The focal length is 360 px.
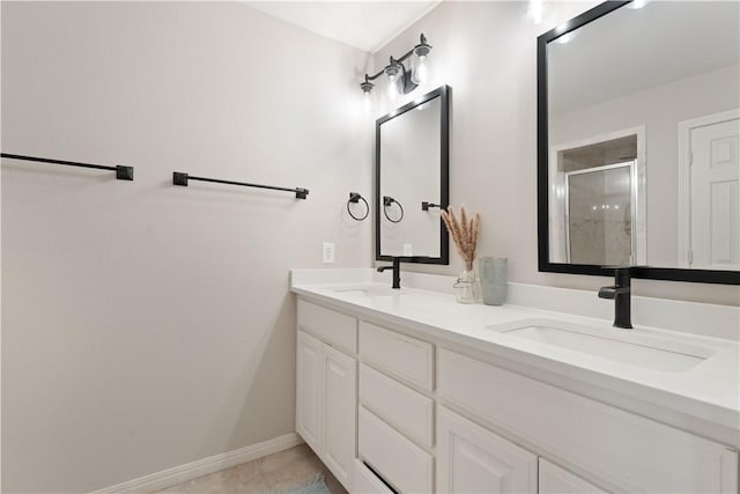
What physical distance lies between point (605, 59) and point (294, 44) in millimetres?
1535

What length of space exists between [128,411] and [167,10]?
1.81 metres

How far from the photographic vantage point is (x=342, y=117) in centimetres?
216

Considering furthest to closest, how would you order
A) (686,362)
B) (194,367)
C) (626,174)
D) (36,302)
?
(194,367), (36,302), (626,174), (686,362)

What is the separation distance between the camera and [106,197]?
1523 millimetres

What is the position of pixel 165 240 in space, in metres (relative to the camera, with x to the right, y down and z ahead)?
(-0.93, -0.03, 1.65)

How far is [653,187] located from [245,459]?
2.07m

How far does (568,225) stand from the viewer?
1272 mm

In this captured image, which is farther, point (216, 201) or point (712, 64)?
point (216, 201)

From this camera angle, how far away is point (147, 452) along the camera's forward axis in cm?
161

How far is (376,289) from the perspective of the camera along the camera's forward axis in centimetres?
198

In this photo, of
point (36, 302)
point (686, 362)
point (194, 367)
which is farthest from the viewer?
point (194, 367)

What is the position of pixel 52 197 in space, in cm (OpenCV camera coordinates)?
(-125, -20, 142)

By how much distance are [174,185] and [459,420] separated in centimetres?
154

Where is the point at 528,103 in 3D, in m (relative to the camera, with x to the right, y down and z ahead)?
(0.62, -0.56, 1.40)

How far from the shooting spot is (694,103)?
0.98 meters

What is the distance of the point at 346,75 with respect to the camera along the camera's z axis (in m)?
2.19

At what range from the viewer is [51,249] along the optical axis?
56.1 inches

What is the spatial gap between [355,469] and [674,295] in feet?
4.06

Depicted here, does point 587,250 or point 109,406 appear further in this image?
point 109,406

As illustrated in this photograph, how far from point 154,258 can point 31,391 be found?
2.14 ft

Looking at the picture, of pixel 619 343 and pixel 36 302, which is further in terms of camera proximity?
pixel 36 302

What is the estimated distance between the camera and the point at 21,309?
1381 millimetres
